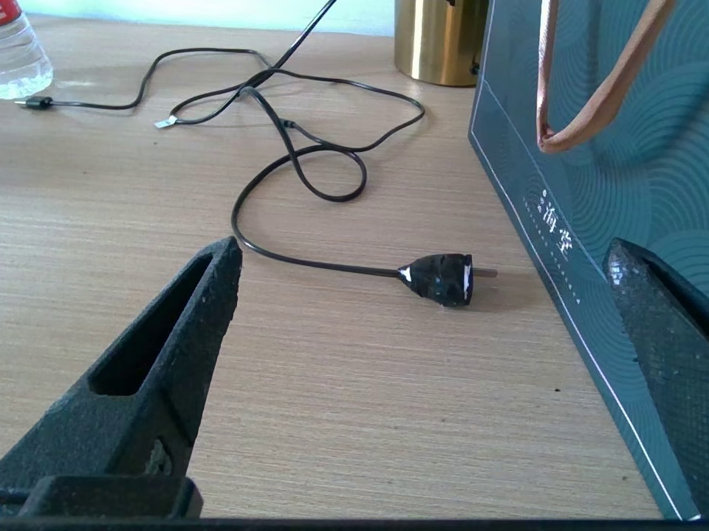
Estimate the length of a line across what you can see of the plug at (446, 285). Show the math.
Real size: about 3.2 cm
Opposite edges: (446, 254), (446, 306)
Size in the image = 306 - 254 = 52 px
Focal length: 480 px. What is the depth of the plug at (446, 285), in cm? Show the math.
Distance from the camera = focal length * real size / size in the image = 480 * 3.2 / 52 = 29.5 cm
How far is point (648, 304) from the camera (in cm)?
10.0
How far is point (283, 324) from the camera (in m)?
0.280
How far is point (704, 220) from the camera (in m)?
0.167
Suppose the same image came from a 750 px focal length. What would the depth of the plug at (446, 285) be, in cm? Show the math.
Distance from the camera = focal length * real size / size in the image = 750 * 3.2 / 52 = 46.2 cm
